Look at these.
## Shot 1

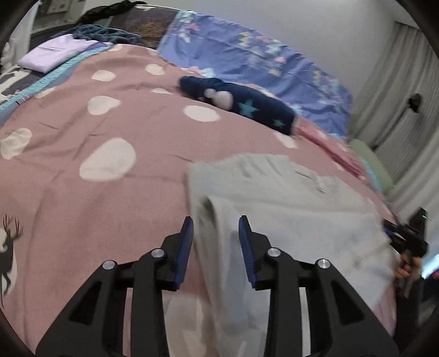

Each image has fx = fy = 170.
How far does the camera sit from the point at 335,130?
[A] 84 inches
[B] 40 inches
B
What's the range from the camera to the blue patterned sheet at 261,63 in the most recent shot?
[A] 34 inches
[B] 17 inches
A
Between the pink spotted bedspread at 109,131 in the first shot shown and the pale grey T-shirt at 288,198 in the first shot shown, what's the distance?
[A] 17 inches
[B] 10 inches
B
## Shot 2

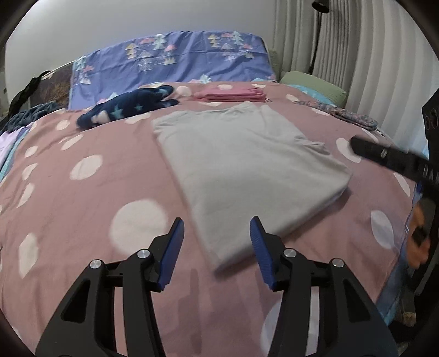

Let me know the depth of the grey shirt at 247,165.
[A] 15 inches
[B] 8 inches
B
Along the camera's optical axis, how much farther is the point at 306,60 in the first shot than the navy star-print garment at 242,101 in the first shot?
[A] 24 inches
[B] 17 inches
B
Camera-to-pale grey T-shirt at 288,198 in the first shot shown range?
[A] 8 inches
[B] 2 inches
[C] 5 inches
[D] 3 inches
A
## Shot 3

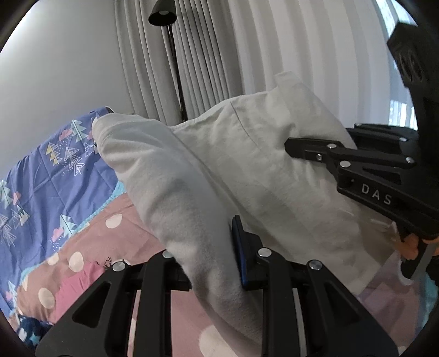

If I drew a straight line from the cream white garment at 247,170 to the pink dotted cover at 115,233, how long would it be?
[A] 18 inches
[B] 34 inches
A
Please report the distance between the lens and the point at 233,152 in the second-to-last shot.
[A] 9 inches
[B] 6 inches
A
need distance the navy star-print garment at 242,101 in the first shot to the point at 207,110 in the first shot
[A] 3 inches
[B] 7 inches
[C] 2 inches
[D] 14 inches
B
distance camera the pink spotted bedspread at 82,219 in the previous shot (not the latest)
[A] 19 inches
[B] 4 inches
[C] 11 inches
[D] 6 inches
D
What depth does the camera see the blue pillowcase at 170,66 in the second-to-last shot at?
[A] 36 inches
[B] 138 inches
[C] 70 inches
A
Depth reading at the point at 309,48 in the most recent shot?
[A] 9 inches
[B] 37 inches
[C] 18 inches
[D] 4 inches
C
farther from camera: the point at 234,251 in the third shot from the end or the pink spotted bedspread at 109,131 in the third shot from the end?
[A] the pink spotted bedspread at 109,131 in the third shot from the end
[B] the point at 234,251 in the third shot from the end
A
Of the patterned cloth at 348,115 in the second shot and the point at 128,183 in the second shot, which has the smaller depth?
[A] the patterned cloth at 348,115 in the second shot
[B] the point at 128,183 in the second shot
B
